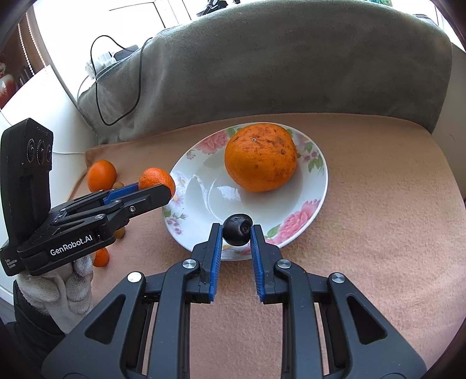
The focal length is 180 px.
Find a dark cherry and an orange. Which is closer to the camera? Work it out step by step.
Dark cherry: at (236, 226), depth: about 11.8 cm
Orange: at (261, 157), depth: about 15.5 cm
Compare the depths: 11.8 < 15.5
Answer: dark cherry
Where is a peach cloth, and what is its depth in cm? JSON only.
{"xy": [369, 240], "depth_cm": 12.4}
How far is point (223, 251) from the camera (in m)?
0.14
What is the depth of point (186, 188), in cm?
21.3
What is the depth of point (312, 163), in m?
0.17
